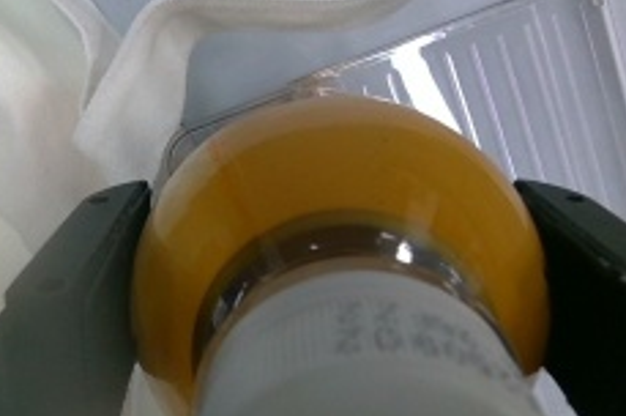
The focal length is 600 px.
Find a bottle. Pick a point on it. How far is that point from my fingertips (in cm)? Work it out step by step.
Where the fingertips would meet: pixel (322, 220), depth ≈ 11.2 cm
Bottle: pixel (343, 310), depth ≈ 6.1 cm
Ahead = object depth − fingertip depth = 6.1 − 11.2 = -5.1 cm
Right of the fingertips ≈ -0.2 cm
Down from the fingertips ≈ 0.6 cm
Total distance = √(ahead² + right² + down²) = √((-5.1)² + (-0.2)² + 0.6²) = 5.1 cm
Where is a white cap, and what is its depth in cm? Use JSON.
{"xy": [370, 414], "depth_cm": 5.1}
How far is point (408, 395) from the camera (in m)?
0.052
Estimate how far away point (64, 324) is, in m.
0.073
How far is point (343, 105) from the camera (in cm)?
8.5
